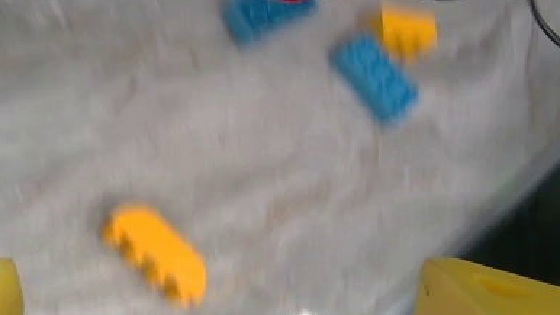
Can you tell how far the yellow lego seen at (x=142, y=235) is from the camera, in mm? 298mm.
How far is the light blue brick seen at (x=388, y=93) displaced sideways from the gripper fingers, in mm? 120mm to the right.
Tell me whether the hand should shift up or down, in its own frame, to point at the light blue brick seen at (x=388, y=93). Down.
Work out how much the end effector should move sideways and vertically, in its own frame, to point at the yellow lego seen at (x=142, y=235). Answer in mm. 38mm to the left / 132mm down.
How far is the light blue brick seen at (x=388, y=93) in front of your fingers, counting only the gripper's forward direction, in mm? 288mm.
